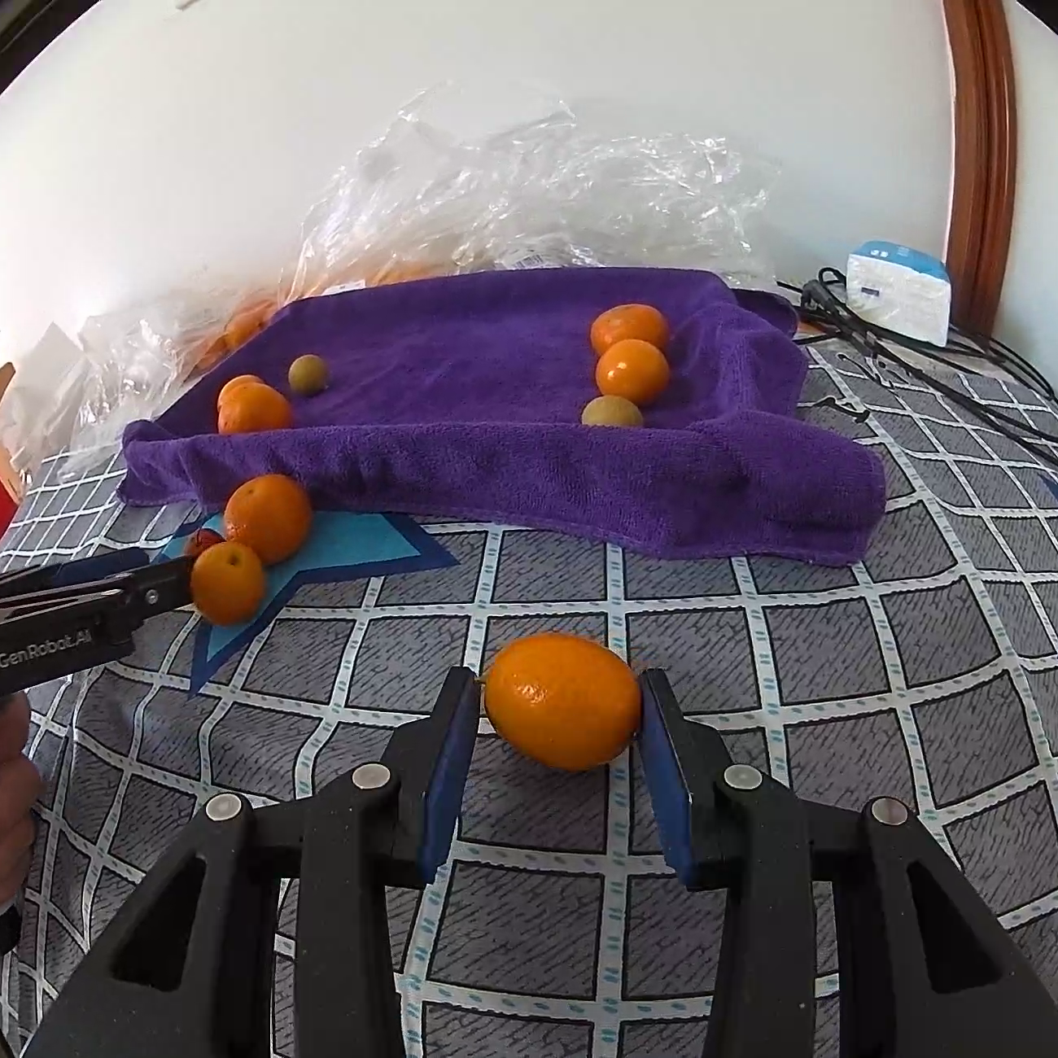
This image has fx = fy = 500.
width of the oval fruit at (562, 699) (centimetres): 3.4
farther of the purple towel and the oval fruit at (562, 699): purple towel
